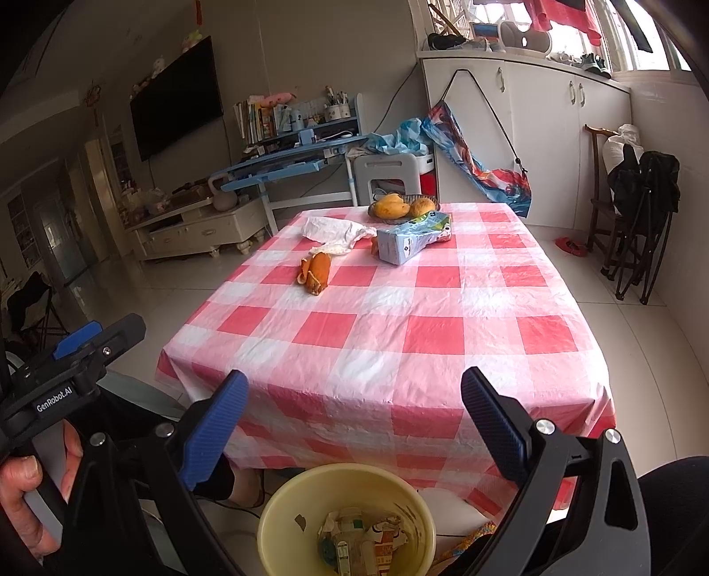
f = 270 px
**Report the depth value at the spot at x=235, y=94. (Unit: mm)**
1346 millimetres

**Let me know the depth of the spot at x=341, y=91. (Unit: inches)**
47 inches

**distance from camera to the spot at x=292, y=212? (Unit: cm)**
176 centimetres

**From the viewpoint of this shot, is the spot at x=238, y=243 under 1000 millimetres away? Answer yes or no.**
no

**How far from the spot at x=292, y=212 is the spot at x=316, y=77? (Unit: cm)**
93 centimetres

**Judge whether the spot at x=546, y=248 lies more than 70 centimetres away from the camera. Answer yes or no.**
yes

